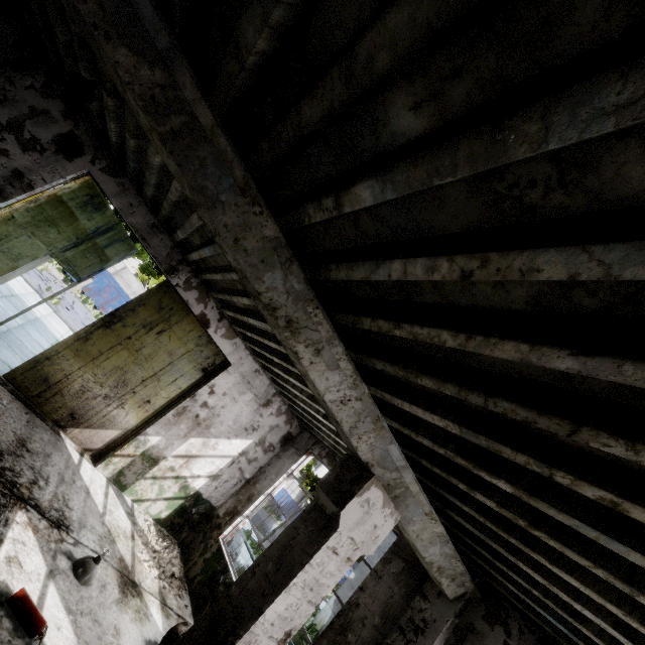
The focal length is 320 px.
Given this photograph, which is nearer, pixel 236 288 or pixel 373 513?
pixel 373 513

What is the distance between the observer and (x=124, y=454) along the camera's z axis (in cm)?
789

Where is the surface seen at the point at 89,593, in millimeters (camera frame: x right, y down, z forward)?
(-3524, 4087, 4871)

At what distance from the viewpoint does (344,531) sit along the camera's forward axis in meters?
3.47

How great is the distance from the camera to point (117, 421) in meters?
7.99

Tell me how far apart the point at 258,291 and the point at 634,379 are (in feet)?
7.96

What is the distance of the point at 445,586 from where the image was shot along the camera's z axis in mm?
4766

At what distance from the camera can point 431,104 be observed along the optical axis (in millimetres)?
1472

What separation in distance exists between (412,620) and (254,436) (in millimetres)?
5873

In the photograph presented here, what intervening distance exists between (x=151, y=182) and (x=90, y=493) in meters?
6.42

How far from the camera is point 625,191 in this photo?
1147mm

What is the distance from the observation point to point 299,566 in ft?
10.8

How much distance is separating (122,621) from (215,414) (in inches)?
174

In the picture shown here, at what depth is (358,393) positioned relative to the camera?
3.35m

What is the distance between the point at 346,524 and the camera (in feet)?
11.4

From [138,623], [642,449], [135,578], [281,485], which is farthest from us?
[281,485]

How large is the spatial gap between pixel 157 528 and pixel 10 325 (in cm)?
714

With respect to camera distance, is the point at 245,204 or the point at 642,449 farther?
the point at 245,204

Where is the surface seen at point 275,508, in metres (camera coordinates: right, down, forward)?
(-4.88, 19.37, 33.59)

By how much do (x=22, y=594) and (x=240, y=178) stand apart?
17.4ft

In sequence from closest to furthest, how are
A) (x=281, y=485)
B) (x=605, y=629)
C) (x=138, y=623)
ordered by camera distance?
(x=605, y=629)
(x=138, y=623)
(x=281, y=485)

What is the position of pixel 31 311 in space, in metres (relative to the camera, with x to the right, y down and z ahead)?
(-10.50, -0.38, 11.65)

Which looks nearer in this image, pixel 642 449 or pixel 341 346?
pixel 642 449
